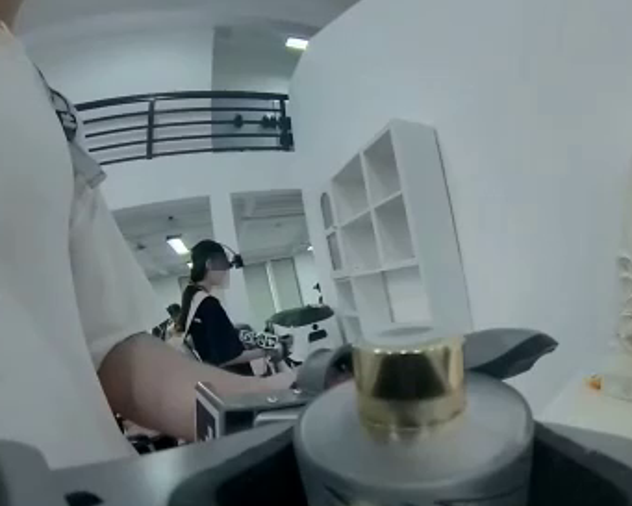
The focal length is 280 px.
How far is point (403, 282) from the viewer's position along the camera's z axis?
5.063 feet

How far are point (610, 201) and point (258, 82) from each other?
422.1cm

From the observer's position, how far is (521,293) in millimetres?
838

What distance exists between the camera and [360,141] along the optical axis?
1.880 metres

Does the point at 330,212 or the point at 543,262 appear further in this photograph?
the point at 330,212

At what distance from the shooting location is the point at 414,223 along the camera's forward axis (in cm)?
108.5

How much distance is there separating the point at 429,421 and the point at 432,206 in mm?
1183

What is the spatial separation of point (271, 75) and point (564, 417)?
462.7 cm

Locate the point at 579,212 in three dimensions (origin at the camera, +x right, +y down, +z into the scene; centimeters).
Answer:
(77.5, -15.6, 60.1)

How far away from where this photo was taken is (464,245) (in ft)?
3.640

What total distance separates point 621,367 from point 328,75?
2.722 m

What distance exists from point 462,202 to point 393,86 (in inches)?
33.75

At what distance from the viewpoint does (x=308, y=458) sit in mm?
77

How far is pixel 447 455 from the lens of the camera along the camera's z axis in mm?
60

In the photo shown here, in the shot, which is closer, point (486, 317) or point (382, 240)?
point (486, 317)

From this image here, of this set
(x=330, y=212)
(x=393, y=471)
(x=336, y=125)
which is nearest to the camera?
(x=393, y=471)

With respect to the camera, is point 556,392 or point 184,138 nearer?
point 556,392

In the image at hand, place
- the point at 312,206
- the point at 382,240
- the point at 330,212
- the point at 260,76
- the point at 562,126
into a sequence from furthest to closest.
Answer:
the point at 260,76 > the point at 312,206 > the point at 330,212 > the point at 382,240 > the point at 562,126

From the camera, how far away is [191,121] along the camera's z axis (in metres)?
3.294

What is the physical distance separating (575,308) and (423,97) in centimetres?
119.4

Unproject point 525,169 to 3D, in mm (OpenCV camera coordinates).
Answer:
(699, -322, 779)

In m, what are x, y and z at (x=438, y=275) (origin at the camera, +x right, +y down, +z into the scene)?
(0.501, 0.087, 1.083)

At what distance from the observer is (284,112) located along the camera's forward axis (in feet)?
11.598
